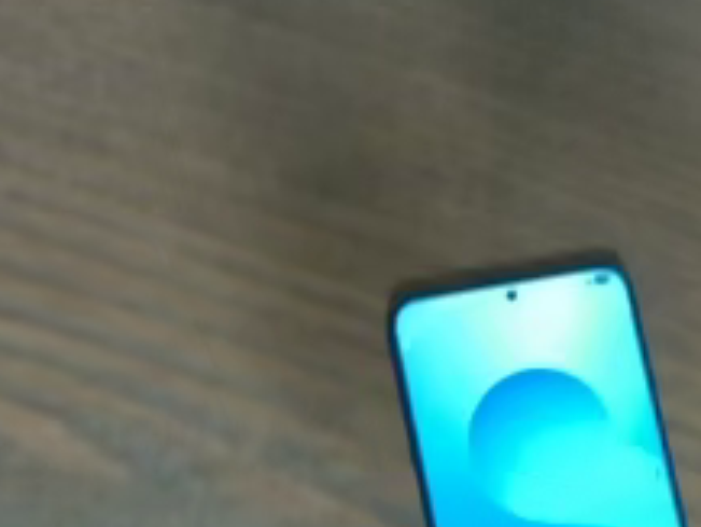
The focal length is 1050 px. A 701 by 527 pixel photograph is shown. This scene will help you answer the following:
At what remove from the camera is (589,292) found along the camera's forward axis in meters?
0.311

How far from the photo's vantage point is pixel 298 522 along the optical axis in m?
0.301

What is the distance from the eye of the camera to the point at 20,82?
327 mm

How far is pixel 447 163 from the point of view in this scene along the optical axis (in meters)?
0.329

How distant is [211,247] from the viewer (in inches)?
12.55

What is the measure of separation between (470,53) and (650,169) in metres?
0.068

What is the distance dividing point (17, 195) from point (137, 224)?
0.032 metres

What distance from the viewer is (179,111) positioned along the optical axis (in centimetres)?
32.8

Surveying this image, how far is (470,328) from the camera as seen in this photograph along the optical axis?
30.7cm

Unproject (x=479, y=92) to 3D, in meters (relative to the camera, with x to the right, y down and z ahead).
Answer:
(0.041, -0.053, 0.336)

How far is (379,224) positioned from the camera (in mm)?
323

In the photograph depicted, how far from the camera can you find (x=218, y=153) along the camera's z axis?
0.326 metres

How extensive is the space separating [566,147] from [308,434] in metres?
0.121

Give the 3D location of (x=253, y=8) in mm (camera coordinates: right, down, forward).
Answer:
(-27, -76, 338)

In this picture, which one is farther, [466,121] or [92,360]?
[466,121]

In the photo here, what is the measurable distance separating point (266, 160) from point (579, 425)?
12.1 centimetres

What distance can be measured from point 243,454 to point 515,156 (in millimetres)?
122

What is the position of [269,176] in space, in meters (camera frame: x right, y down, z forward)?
(-0.022, -0.025, 0.325)

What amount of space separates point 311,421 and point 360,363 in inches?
0.86
